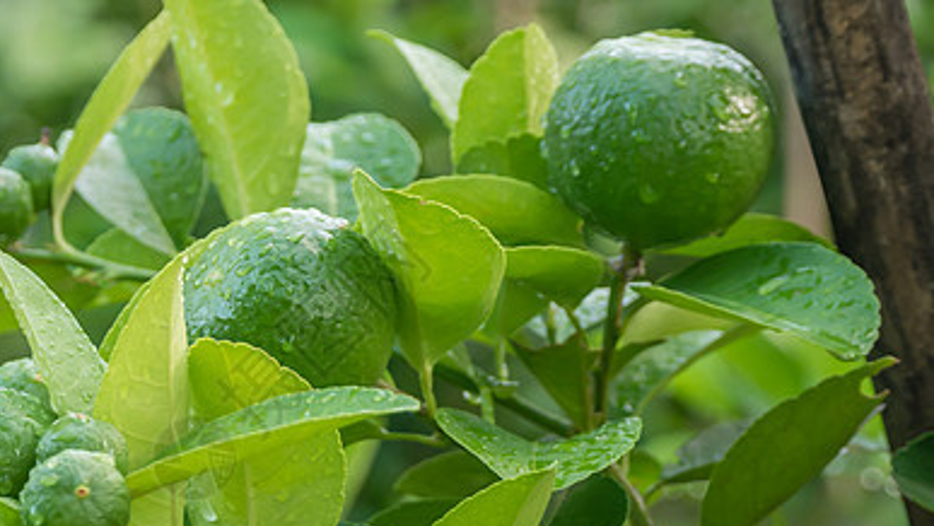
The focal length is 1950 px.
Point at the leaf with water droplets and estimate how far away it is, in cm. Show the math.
Position in the image: (783, 293)
Edges: (638, 290), (879, 310)
Size in the image = sqrt((879 - 638)^2 + (310 - 290)^2) = 242 px
True size: about 5.6 cm
Distance from the camera = focal length * true size / size in the image = 1950 * 5.6 / 242 = 45.1 cm
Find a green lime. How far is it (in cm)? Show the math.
Position in the image: (660, 138)
Edges: (546, 150), (773, 124)
Size in the image = sqrt((773 - 546)^2 + (150 - 124)^2) = 228 px
True size: about 5.3 cm
Distance from the camera = focal length * true size / size in the image = 1950 * 5.3 / 228 = 45.3 cm
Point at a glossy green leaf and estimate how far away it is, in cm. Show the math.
Position in the image: (266, 430)
Edges: (126, 478), (413, 399)
Size in the image = sqrt((413 - 126)^2 + (478 - 399)^2) = 298 px
True size: about 5.6 cm
Distance from the camera = focal length * true size / size in the image = 1950 * 5.6 / 298 = 36.6 cm
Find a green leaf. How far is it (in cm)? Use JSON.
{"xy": [150, 401], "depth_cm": 38.3}
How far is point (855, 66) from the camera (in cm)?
48.0
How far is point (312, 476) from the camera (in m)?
0.398
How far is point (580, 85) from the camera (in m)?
0.462
